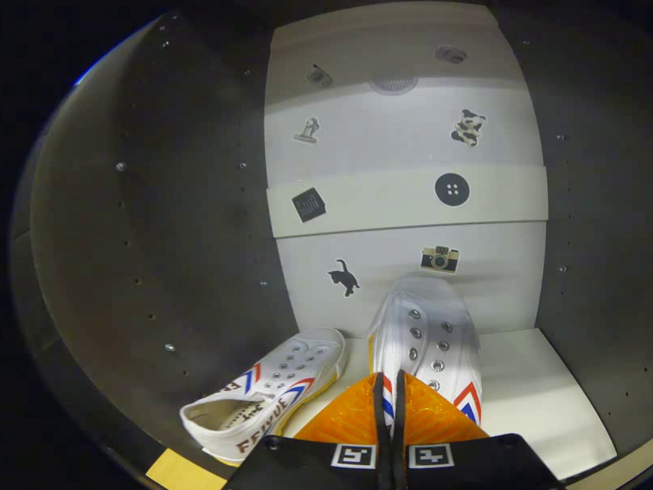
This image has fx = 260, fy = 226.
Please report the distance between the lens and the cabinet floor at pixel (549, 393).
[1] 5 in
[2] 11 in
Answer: [1] 5 in
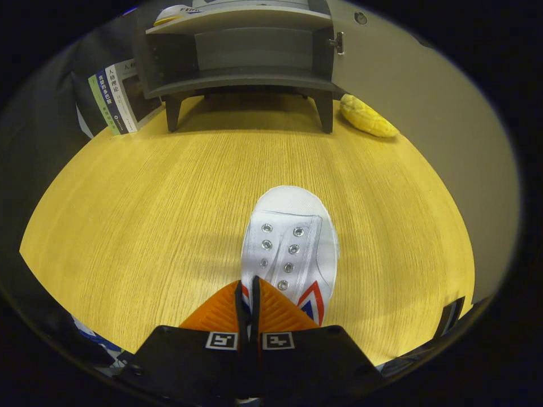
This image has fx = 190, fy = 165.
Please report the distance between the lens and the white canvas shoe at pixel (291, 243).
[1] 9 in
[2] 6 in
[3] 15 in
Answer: [2] 6 in
